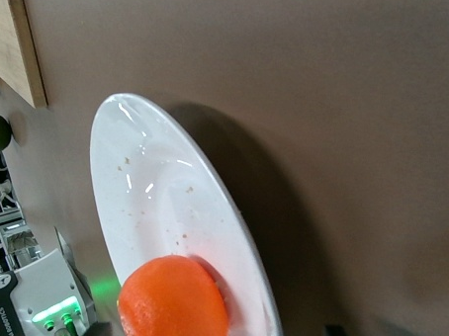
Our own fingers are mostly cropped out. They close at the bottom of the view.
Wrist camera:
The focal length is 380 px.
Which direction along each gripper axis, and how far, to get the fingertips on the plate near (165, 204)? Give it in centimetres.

4.2cm to the left, 4.3cm up, 10.0cm forward

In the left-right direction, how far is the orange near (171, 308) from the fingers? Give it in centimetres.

3.0cm to the left

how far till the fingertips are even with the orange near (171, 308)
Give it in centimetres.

Approx. 4.6cm

